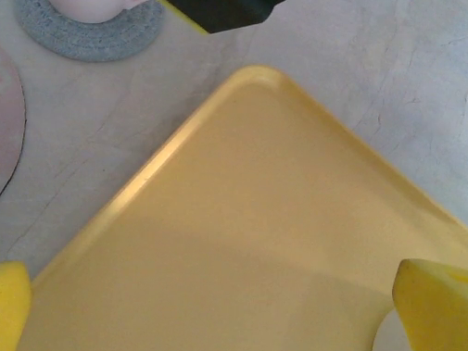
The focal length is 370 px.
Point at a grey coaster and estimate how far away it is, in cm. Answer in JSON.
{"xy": [94, 27], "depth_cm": 25.2}
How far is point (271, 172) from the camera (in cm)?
24.9
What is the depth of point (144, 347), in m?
0.19
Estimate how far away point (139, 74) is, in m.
0.25
